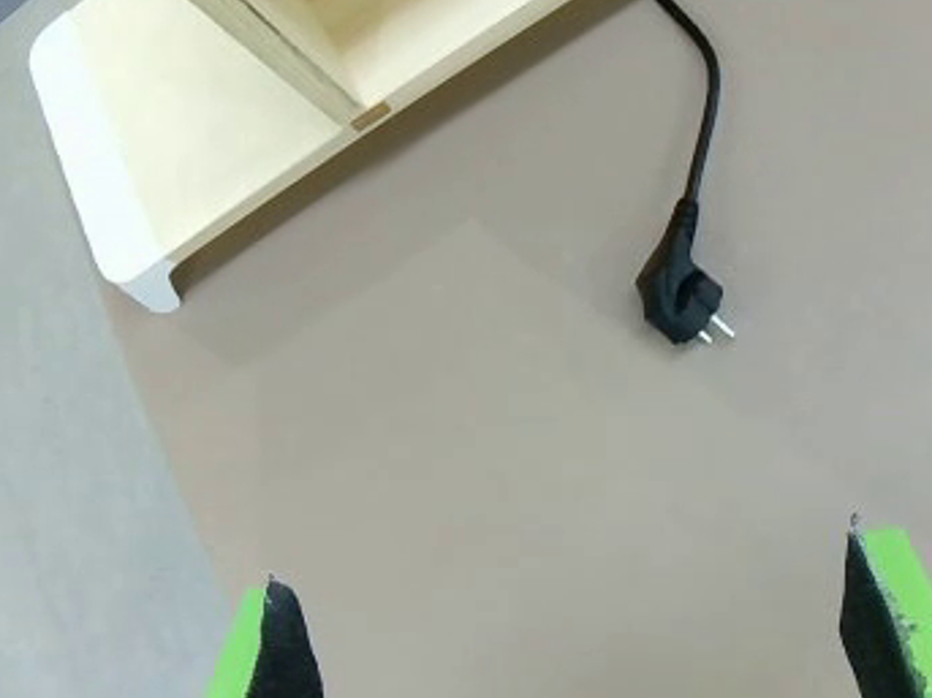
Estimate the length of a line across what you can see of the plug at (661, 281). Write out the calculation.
Physical size ≈ 3.3 cm
Edges: (637, 289), (702, 270)
Size in the image = √((702 − 637)² + (289 − 270)²) = 68 px
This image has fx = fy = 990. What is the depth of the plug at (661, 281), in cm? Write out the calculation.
Depth = focal length × physical size / size in the image = 990 × 3.3 / 68 = 48.0 cm
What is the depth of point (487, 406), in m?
0.515
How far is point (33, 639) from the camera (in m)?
1.481
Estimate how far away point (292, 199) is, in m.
0.570
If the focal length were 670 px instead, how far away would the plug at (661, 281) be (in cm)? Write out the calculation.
Depth = focal length × physical size / size in the image = 670 × 3.3 / 68 = 32.5 cm
